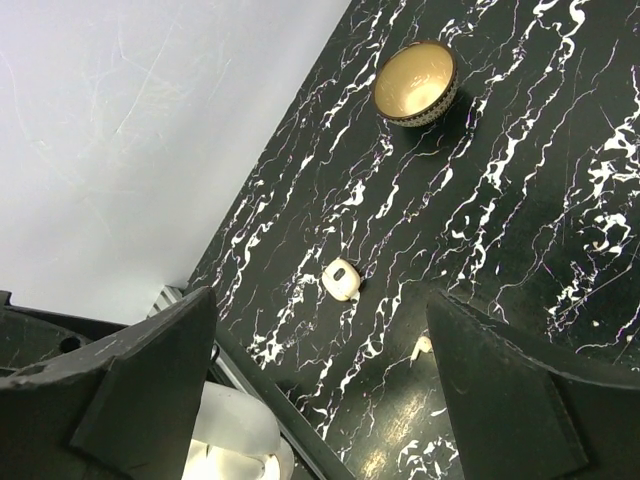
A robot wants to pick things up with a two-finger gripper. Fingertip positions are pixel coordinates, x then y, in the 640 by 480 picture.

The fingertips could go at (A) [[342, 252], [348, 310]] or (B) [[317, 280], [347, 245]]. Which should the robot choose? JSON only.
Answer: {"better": "A", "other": "slips"}

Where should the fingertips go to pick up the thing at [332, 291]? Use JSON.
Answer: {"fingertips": [[328, 297], [362, 263]]}

